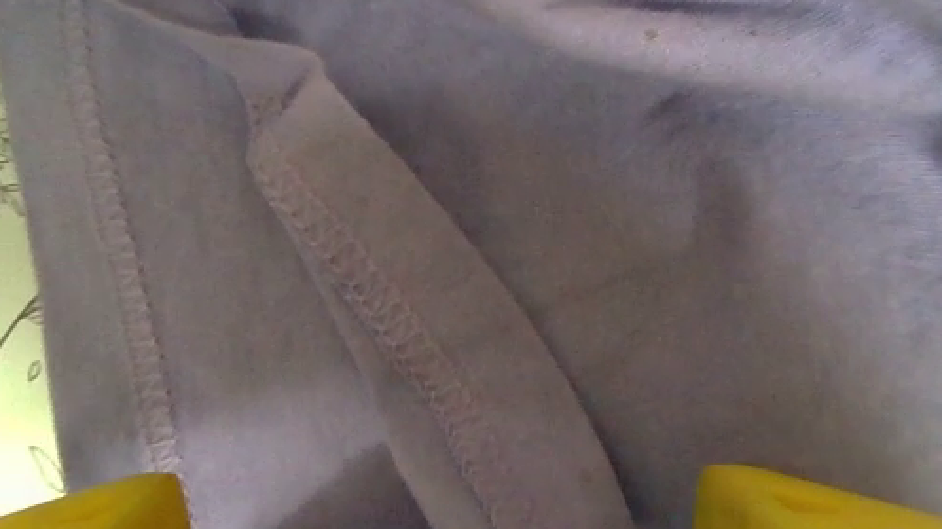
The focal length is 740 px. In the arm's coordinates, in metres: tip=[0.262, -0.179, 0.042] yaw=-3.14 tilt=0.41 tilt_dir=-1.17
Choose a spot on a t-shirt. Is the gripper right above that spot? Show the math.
T-shirt: pixel (438, 346)
Going straight down, the gripper lands at: (448, 477)
Offset right in the image ~ -0.002 m
Offset up in the image ~ 0.018 m
Image right, in the arm's axes = (cos(yaw), sin(yaw)) = (cos(-3.14), sin(-3.14)) = (-1.000, -0.002)
Image up, in the arm's axes = (-sin(yaw), cos(yaw)) = (0.002, -1.000)
Move = offset right * image right + offset up * image up = -0.002 * (-1.000, -0.002) + 0.018 * (0.002, -1.000) = (0.002, -0.018) m
Goal = tip + move = (0.262, -0.179) + (0.002, -0.018) = (0.264, -0.197) m
Length of the move = sqrt(0.002**2 + (-0.018)**2) = 0.018 m
Lined up (within 0.02 m)? 0.018 < 0.02, so yes
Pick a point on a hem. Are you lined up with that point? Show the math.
Hem: pixel (126, 249)
Going straight down, the gripper lands at: (448, 477)
Offset right in the image ~ -0.058 m
Offset up in the image ~ 0.030 m
Image right, in the arm's axes = (cos(yaw), sin(yaw)) = (cos(-3.14), sin(-3.14)) = (-1.000, -0.002)
Image up, in the arm's axes = (-sin(yaw), cos(yaw)) = (0.002, -1.000)
Move = offset right * image right + offset up * image up = -0.058 * (-1.000, -0.002) + 0.030 * (0.002, -1.000) = (0.058, -0.030) m
Goal = tip + move = (0.262, -0.179) + (0.058, -0.030) = (0.320, -0.209) m
Length of the move = sqrt(0.058**2 + (-0.030)**2) = 0.065 m
Lined up (within 0.02 m)? 0.065 >= 0.02, so no
